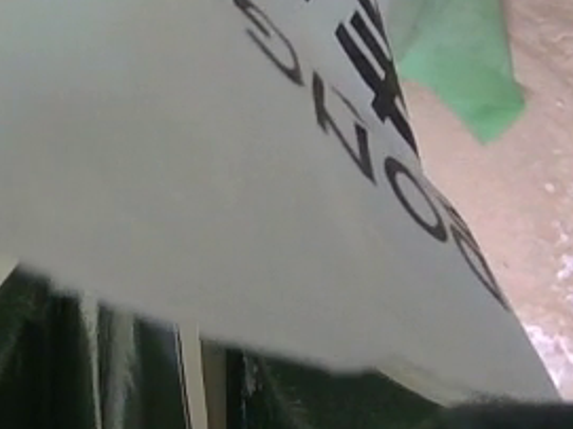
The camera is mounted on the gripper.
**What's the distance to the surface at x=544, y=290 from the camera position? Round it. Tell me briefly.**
30 cm or so.

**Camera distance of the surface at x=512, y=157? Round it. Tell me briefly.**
About 28 cm.

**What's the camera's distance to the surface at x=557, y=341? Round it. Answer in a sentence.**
Its depth is about 30 cm.

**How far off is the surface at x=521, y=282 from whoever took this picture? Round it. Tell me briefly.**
30 cm.

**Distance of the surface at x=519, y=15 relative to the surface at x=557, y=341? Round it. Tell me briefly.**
11 cm

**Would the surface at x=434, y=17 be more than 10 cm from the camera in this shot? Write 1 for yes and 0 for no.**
1

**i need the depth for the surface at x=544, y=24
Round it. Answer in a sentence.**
Its depth is about 27 cm.

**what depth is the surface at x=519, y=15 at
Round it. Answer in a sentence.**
It's 27 cm away.

